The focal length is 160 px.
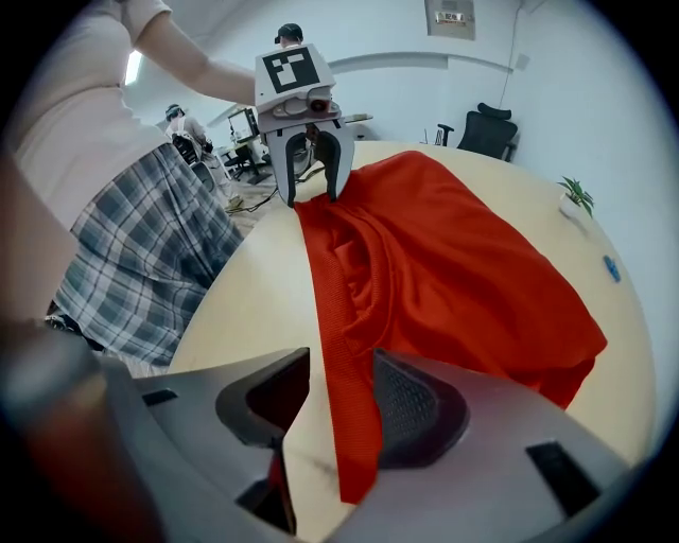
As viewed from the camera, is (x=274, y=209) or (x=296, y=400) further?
(x=274, y=209)

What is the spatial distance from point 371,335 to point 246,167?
4162 millimetres

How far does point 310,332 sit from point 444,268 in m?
0.140

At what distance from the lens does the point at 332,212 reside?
0.202 metres

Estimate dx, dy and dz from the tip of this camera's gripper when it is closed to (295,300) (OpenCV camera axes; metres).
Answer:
(-0.040, -0.023, 0.052)

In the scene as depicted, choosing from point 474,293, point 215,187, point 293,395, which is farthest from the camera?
point 215,187

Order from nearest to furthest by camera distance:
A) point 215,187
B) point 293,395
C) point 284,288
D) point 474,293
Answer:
point 293,395 < point 474,293 < point 284,288 < point 215,187

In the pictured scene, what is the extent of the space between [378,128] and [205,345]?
8.417ft

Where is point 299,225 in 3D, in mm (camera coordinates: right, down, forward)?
(-61, -68, 227)

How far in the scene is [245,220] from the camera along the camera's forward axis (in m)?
1.744

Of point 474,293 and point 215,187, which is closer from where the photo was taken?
point 474,293

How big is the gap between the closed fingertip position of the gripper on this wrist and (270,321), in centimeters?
7.6

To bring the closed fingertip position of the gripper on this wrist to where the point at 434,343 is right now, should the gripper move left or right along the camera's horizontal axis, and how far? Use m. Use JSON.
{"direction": "right", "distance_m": 0.081}

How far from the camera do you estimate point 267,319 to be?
149 millimetres

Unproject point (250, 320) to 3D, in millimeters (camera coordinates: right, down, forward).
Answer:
(-94, 51, 151)

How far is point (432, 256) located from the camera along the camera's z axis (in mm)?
148

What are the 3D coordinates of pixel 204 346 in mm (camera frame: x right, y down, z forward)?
(-154, 84, 138)

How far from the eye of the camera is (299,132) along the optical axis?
152 millimetres

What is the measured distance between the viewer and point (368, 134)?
1789 mm

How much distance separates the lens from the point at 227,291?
17.7 centimetres

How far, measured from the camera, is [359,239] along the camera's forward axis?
17.2 cm

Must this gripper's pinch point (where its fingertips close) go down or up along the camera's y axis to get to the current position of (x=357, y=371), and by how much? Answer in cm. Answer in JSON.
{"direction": "down", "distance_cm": 2.1}

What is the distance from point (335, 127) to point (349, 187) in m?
0.083

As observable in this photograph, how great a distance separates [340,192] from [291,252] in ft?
0.319

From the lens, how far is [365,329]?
120 millimetres

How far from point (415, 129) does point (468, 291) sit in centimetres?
234.1

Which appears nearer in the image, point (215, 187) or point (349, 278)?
point (349, 278)
